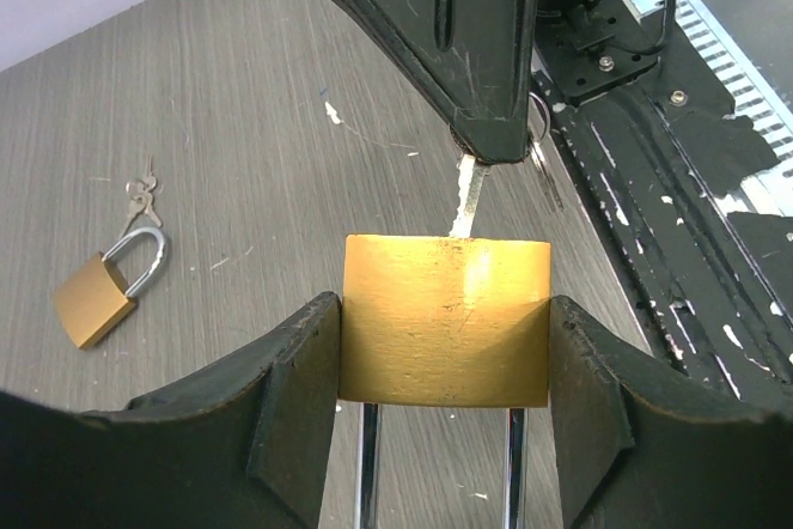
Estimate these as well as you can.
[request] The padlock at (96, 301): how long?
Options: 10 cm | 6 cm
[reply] 10 cm
